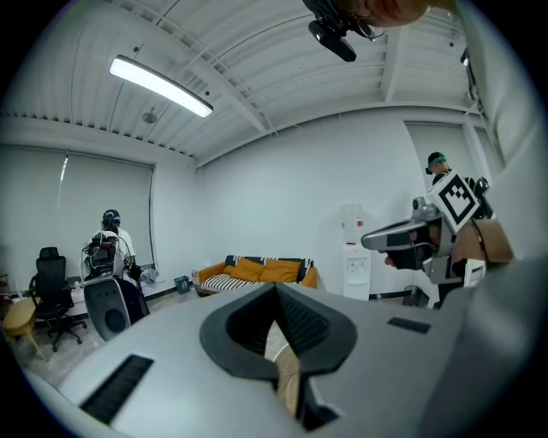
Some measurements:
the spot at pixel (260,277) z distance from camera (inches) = 72.1
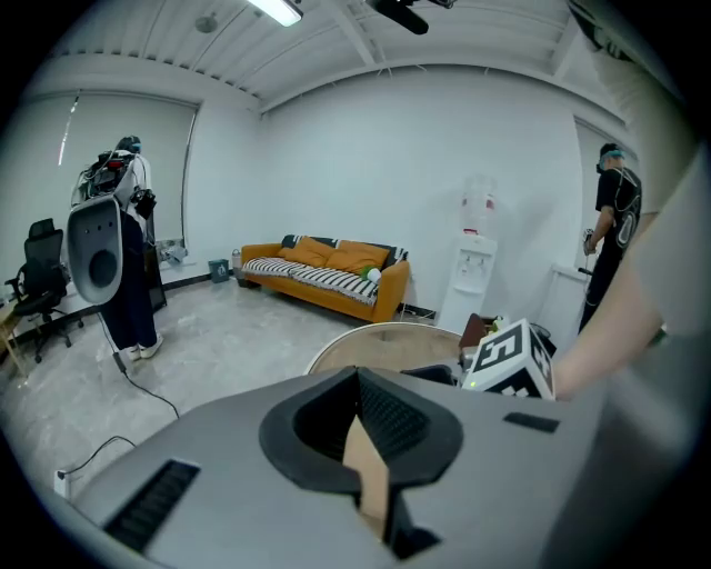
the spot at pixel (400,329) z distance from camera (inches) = 23.9
